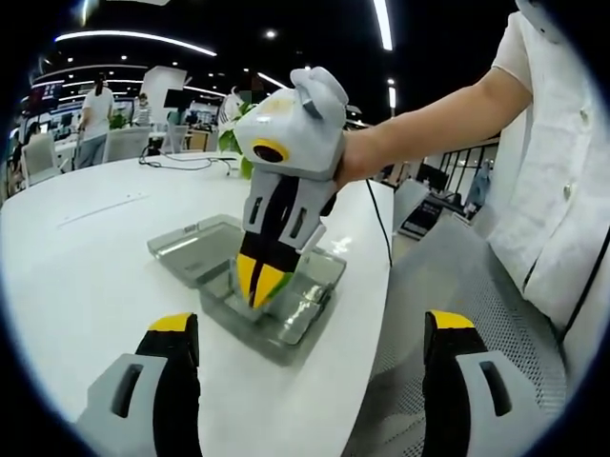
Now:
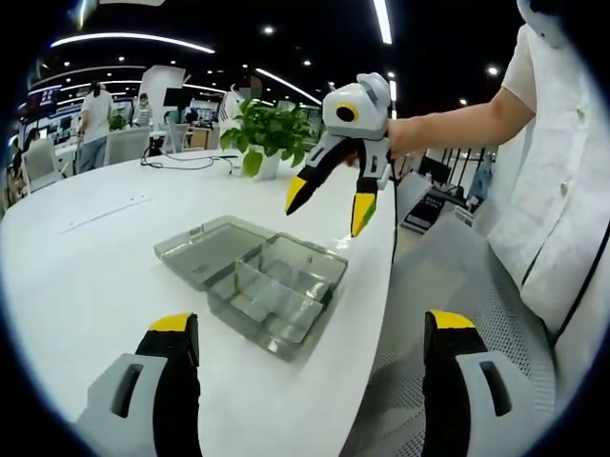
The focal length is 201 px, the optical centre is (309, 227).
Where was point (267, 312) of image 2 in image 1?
[262, 312]
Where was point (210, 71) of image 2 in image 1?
[211, 74]
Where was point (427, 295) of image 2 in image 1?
[427, 297]
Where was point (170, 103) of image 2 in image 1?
[170, 104]
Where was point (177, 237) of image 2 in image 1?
[172, 234]
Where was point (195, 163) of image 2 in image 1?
[193, 163]
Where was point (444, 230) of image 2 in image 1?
[442, 233]
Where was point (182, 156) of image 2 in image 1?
[180, 157]
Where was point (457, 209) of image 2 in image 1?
[454, 216]
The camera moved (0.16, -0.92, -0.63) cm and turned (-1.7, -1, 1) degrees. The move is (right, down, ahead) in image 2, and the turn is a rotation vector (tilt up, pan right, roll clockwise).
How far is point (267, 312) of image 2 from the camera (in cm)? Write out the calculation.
In image 1: (262, 312)
Lens distortion: too large to triangulate
Depth by eye ≈ 22.3 cm
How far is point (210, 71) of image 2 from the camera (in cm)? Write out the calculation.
In image 1: (211, 74)
Lens distortion: too large to triangulate
Depth by eye ≈ 358.5 cm
